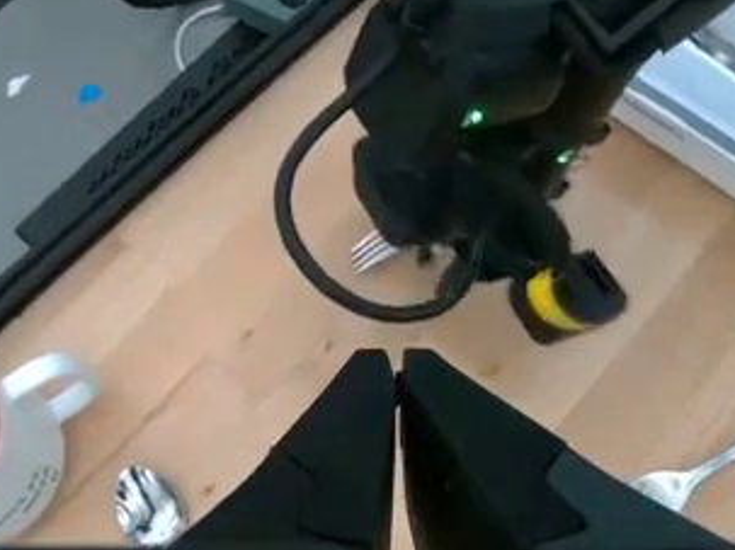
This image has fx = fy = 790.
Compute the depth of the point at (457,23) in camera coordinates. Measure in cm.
That's 26.7 cm.

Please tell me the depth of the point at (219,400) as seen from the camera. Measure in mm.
That's 480 mm.

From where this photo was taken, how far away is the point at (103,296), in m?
Roughly 0.506 m from the viewpoint.

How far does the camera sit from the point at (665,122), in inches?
19.9 in from the camera.

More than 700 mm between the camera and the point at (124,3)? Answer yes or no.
yes

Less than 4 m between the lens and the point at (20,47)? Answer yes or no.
yes

